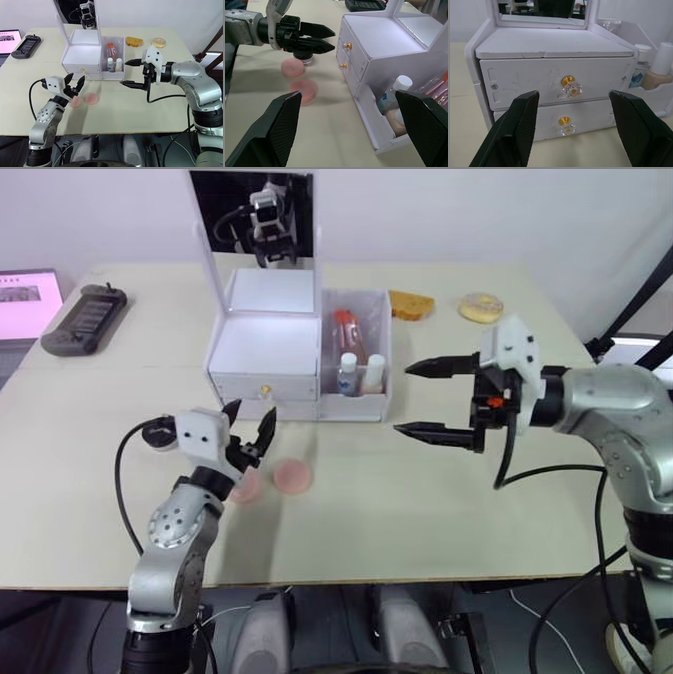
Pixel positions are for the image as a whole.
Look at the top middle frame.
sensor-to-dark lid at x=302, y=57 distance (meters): 0.34
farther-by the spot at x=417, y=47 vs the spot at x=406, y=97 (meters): 0.16
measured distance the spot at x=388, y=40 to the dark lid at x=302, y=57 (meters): 0.20
